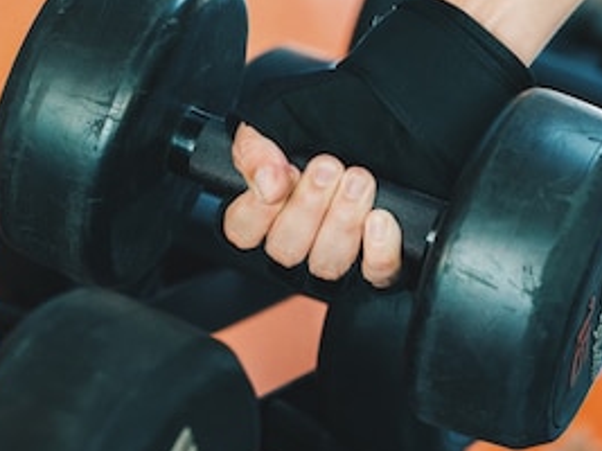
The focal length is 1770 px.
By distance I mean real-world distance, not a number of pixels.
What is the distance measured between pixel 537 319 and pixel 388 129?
167 mm

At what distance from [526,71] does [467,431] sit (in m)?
0.22

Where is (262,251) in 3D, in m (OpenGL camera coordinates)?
(-0.02, -0.01, -0.90)

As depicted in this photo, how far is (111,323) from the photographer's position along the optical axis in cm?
66

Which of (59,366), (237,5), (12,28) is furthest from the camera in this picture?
(12,28)

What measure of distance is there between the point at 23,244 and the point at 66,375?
237 mm

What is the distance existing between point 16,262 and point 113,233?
149 millimetres

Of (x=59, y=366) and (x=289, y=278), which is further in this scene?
(x=289, y=278)

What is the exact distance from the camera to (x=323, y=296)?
2.95ft

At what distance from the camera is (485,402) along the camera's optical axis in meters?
0.77

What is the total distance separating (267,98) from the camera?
0.92 meters

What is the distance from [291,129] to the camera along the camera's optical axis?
2.96ft

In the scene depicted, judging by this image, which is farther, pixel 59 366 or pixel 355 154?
pixel 355 154

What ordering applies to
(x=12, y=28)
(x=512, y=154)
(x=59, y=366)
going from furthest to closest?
(x=12, y=28) > (x=512, y=154) > (x=59, y=366)

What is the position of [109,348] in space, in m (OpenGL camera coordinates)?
(-0.07, -0.05, -0.65)

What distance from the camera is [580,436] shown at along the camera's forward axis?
2091mm

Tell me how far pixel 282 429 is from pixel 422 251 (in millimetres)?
153

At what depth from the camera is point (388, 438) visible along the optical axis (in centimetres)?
93

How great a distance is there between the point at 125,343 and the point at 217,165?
24 cm

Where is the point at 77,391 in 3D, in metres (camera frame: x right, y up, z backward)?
(-0.08, -0.06, -0.64)

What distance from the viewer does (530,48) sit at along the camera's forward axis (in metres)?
0.94

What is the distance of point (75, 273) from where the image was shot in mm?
874

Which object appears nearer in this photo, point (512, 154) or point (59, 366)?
point (59, 366)
